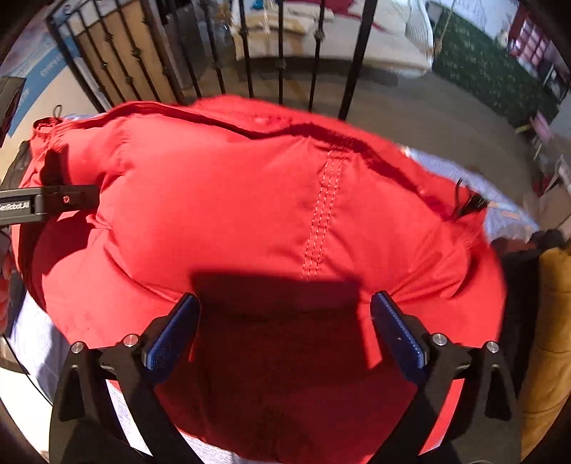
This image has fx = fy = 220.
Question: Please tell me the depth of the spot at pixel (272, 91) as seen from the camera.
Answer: 1.003 metres

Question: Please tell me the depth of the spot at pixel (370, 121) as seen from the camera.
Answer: 0.945 metres

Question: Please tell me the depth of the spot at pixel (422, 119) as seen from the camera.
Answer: 0.967 metres

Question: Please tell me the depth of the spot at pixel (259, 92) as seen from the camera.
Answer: 1.005 metres

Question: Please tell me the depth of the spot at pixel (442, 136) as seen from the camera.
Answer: 0.932 metres

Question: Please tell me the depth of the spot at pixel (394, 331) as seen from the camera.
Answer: 0.087 metres

